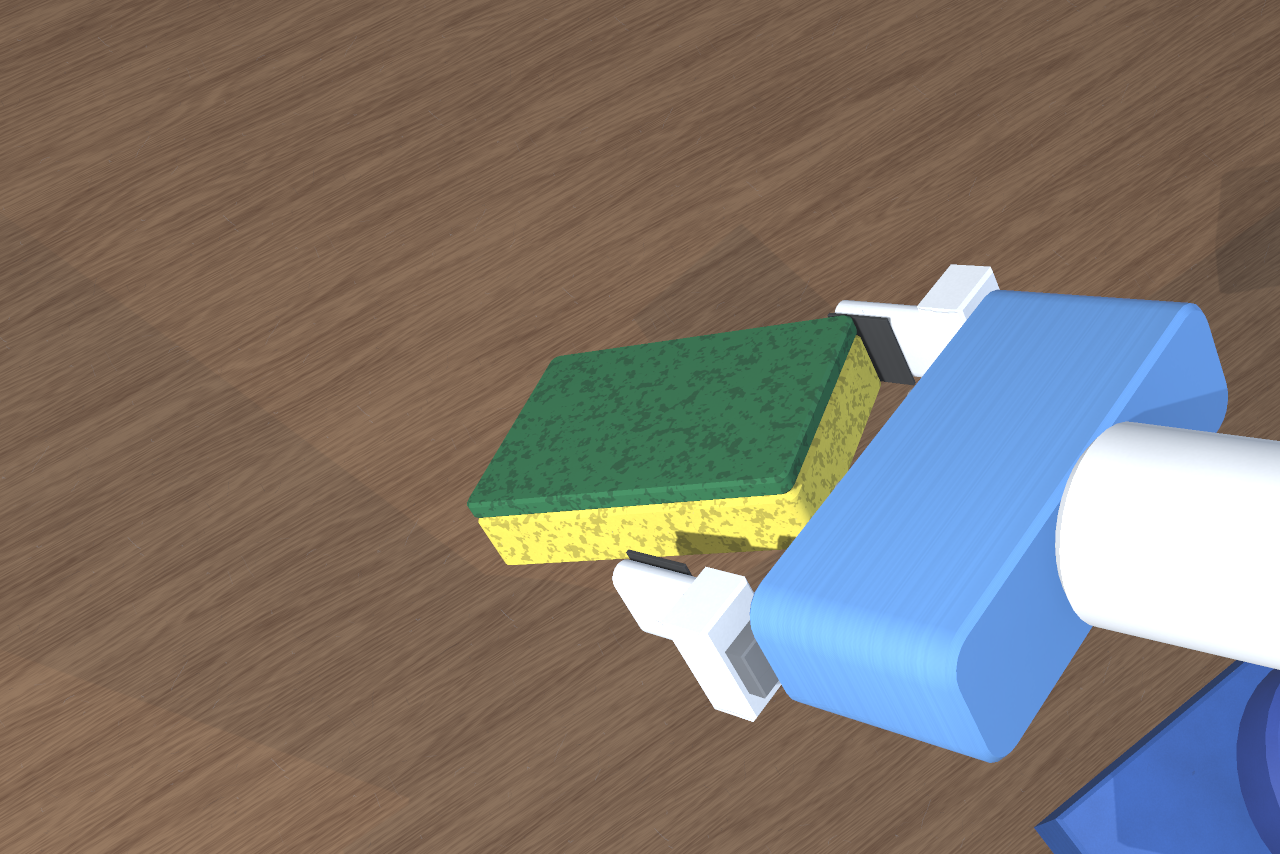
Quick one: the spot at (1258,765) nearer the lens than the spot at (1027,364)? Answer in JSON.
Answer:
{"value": false}
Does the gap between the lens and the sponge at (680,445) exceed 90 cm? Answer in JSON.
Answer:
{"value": false}
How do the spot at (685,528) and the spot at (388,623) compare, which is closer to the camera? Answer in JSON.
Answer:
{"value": "spot at (685,528)"}
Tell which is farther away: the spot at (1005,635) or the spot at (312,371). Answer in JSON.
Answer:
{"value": "spot at (312,371)"}
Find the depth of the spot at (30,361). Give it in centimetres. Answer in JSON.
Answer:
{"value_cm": 154.8}
